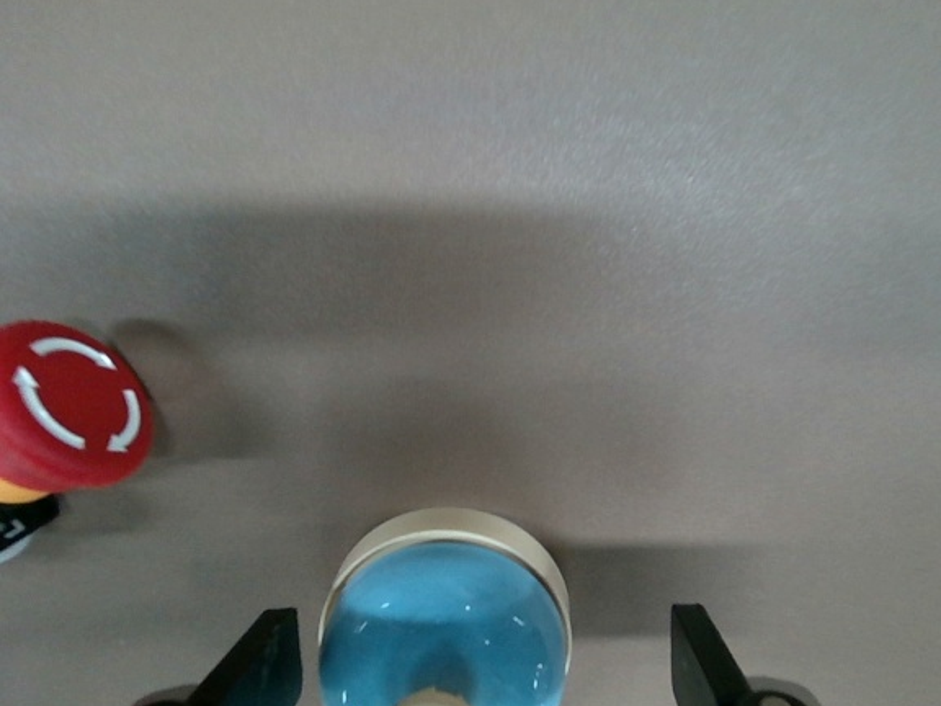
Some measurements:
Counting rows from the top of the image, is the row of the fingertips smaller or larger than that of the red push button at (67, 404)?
The row number is larger for the fingertips.
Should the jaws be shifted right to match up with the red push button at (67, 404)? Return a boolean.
false
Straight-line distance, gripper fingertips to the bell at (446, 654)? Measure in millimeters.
Around 31 mm to the bell at (446, 654).
